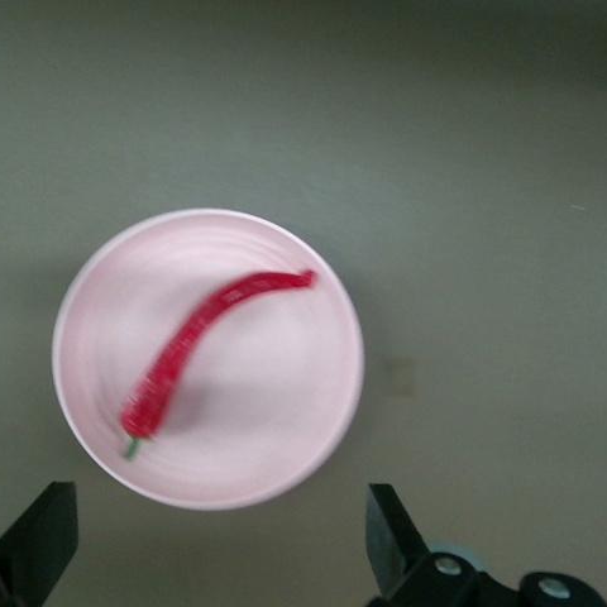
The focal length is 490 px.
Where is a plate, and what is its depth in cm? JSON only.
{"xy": [314, 417], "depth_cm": 33.9}
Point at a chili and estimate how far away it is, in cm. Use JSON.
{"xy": [185, 337], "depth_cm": 32.8}
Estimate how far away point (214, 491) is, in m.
0.34
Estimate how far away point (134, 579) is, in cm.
35.8
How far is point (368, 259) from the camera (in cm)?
34.1
